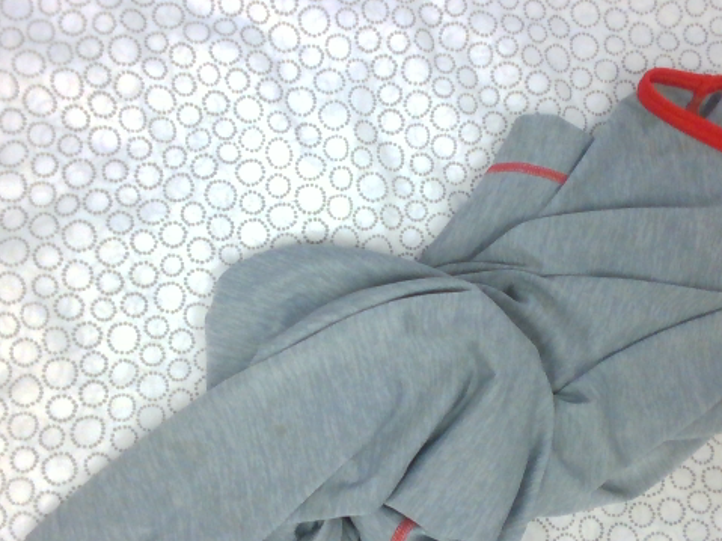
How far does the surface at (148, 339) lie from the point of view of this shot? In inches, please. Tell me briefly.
18.7 inches or so.

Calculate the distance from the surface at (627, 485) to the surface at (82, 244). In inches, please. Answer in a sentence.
The distance is about 12.2 inches.

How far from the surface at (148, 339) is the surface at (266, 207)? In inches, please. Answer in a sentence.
I get 3.6 inches.

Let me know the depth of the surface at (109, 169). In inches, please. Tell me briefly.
19.0 inches from the camera.

